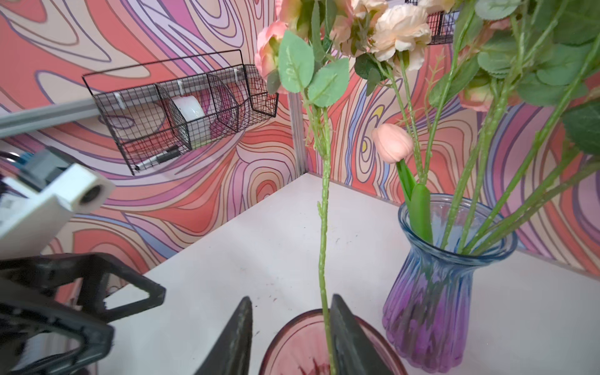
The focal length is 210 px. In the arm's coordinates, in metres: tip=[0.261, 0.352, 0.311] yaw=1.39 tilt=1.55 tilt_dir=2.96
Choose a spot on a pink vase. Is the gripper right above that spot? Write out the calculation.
Pink vase: at (292, 353)
Going straight down, the gripper lands: below the picture
Gap right in the picture: about -0.009 m
Gap up in the picture: about 0.027 m
Picture right, in the arm's axes = (cos(yaw), sin(yaw)) = (cos(1.39), sin(1.39)) = (0.180, 0.984)
Picture up, in the arm's axes = (-sin(yaw), cos(yaw)) = (-0.984, 0.180)
Move = gap right * picture right + gap up * picture up = -0.009 * (0.180, 0.984) + 0.027 * (-0.984, 0.180) = (-0.028, -0.004) m
Goal = tip + move = (0.261, 0.352) + (-0.028, -0.004) = (0.233, 0.348) m
Length of the move = sqrt((-0.028)^2 + (-0.004)^2) = 0.028 m
Lined up (within 0.02 m)? 0.028 >= 0.02, so no
